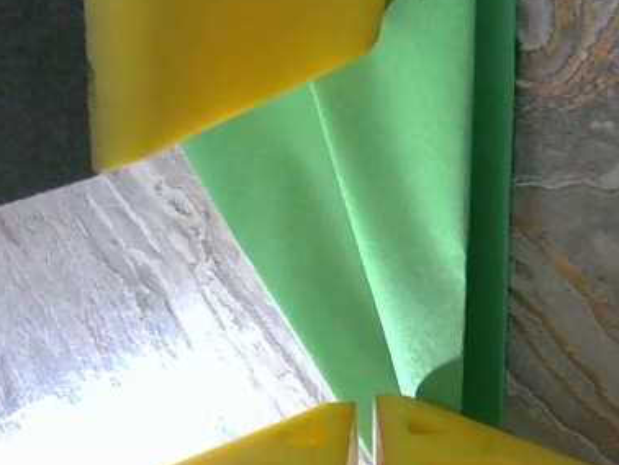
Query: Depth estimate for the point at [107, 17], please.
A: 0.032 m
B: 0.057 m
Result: B
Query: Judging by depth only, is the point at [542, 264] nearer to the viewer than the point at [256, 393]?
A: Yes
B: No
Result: A
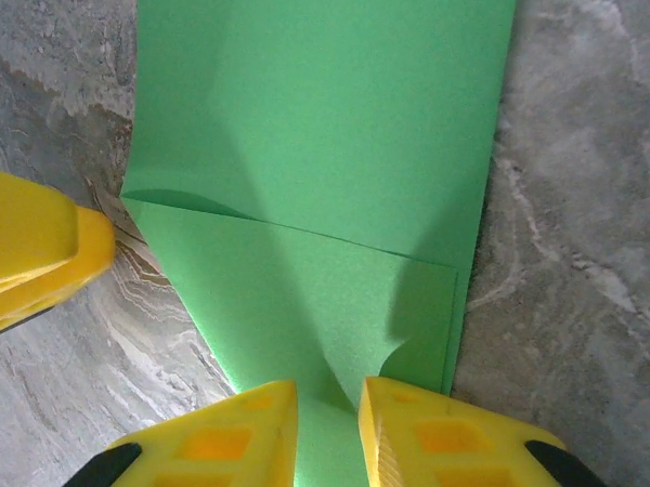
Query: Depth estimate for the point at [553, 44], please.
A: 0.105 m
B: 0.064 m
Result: B
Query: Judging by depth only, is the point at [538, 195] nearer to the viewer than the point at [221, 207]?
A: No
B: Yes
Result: B
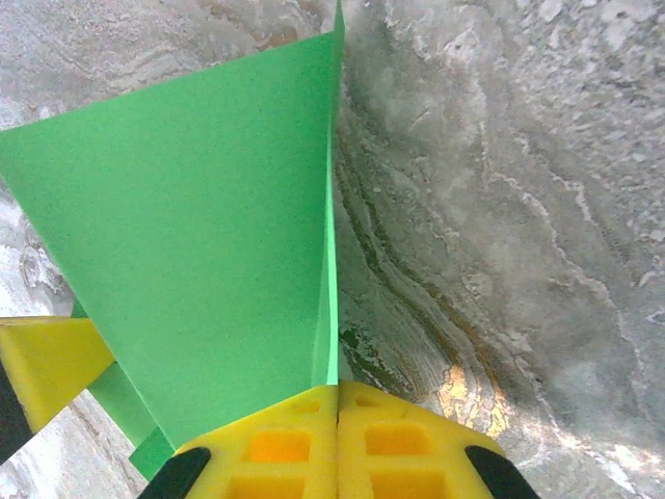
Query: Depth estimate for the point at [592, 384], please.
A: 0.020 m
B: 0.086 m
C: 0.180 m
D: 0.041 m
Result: B
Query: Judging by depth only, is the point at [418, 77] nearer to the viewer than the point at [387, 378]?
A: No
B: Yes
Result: B
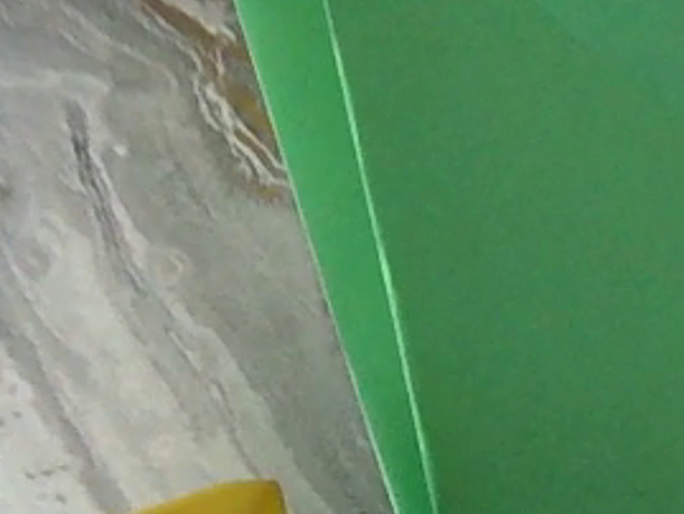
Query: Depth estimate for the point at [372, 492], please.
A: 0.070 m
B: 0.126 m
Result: B
